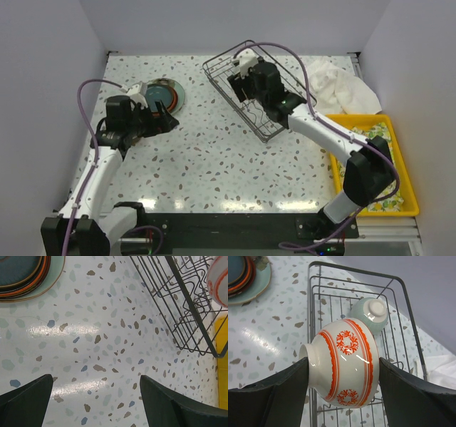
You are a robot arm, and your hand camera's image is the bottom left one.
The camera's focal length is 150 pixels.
What's the forward offset of the stacked plates at <11, 276> from the fingertips along the tool axis? In m, please.

Only counting the approach direction, the stacked plates at <11, 276> is forward of the fingertip plane by 0.127 metres.

lateral offset of the stacked plates at <11, 276> from the gripper fingers? In m, please.

The horizontal offset in the image from the tool tip to the stacked plates at <11, 276> is 0.113 metres to the left.

